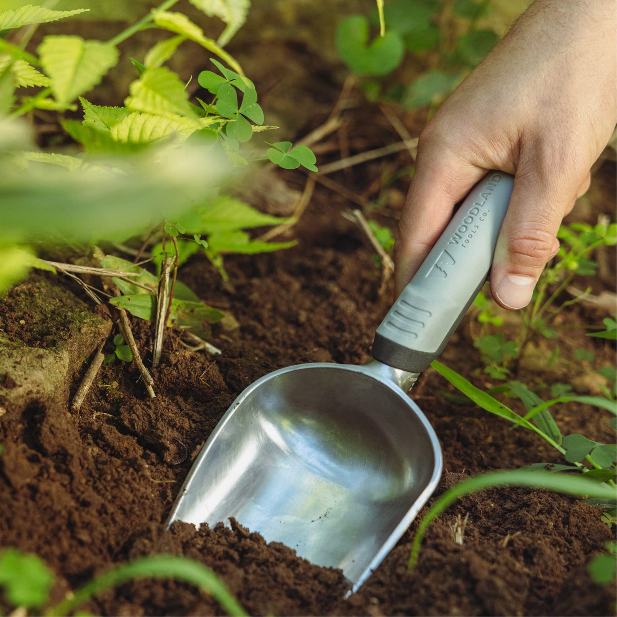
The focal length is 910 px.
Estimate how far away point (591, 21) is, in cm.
44.5
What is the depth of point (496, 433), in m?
0.461
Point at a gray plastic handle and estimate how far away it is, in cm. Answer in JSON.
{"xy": [445, 281], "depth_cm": 41.0}
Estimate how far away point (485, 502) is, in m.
0.398
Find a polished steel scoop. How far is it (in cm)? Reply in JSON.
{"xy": [347, 421], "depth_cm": 41.0}
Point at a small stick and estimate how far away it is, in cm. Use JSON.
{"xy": [161, 310], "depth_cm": 41.9}
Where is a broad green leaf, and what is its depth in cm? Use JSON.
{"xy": [232, 217], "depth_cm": 47.4}
